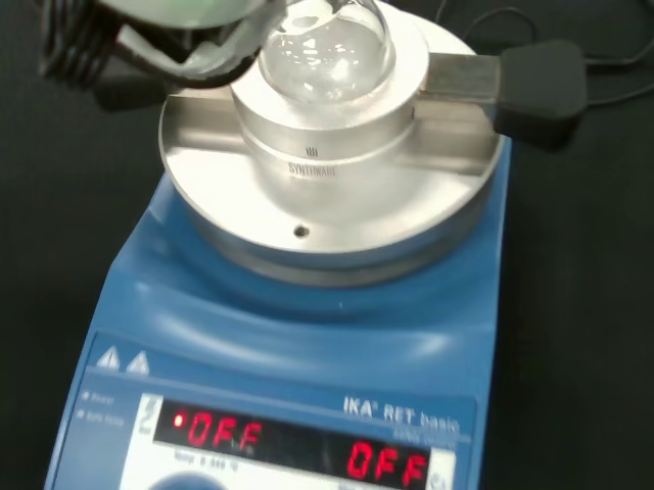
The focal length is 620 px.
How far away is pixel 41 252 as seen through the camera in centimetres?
32.9

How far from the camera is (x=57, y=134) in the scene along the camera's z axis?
1.228ft

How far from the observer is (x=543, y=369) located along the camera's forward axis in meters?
0.290

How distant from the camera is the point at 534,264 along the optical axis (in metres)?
0.320

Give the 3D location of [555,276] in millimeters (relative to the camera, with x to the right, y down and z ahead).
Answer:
(114, 15, 317)

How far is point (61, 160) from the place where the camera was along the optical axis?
36.3 centimetres

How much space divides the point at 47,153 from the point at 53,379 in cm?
14.2

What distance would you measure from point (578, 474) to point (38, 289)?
26.7 centimetres

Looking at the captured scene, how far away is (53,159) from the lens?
363 mm

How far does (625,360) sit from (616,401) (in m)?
0.021

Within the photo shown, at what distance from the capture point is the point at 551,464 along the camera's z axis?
0.875 ft

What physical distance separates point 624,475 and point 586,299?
83mm

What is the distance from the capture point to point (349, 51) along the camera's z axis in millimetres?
213

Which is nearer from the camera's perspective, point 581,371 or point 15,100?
point 581,371

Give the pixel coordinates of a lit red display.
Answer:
(296, 449)

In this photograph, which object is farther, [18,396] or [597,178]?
[597,178]

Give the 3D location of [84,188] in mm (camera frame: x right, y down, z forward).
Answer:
(-137, -32, 352)

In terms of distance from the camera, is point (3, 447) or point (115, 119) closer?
point (3, 447)
